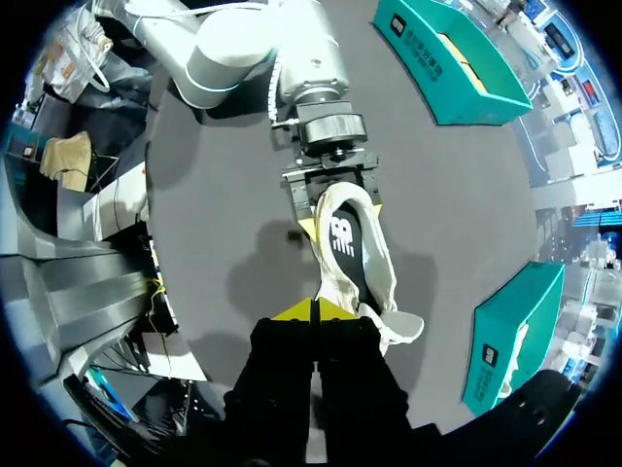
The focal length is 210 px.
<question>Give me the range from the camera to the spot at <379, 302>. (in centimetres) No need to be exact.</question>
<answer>27 cm</answer>
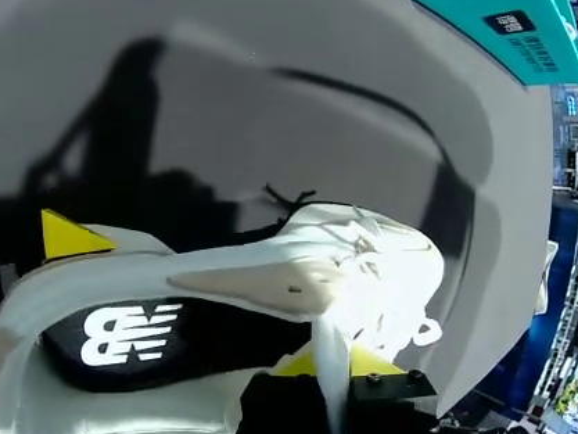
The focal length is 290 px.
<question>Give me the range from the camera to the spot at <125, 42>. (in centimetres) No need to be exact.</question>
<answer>14 cm</answer>
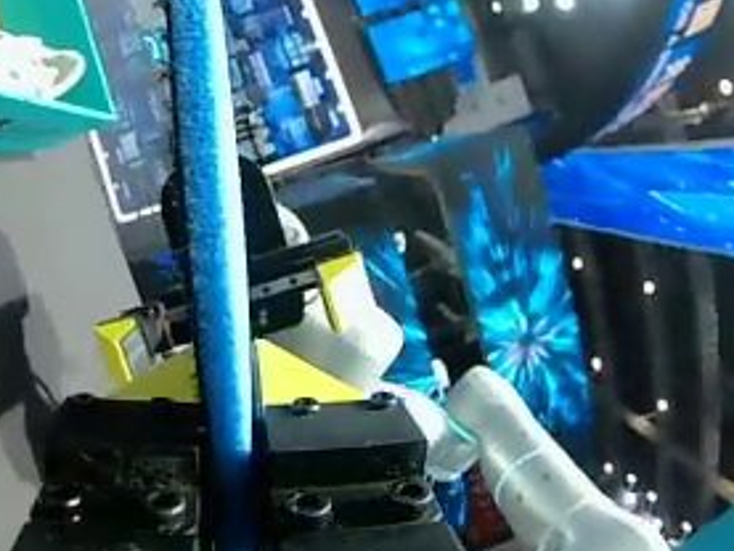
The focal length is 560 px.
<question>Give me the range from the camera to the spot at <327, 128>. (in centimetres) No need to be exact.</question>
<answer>636 cm</answer>
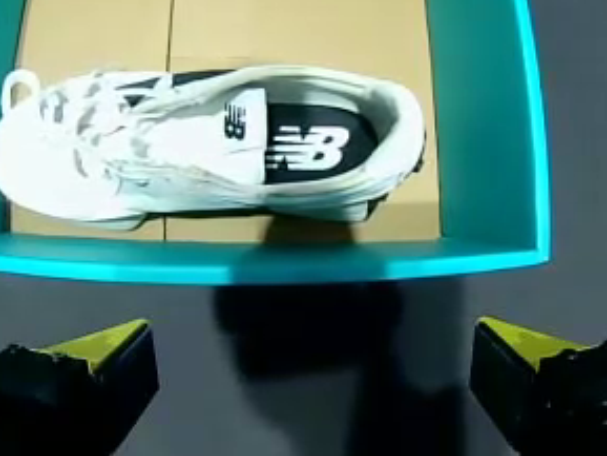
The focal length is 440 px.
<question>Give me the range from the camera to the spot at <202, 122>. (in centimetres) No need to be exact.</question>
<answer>23 cm</answer>
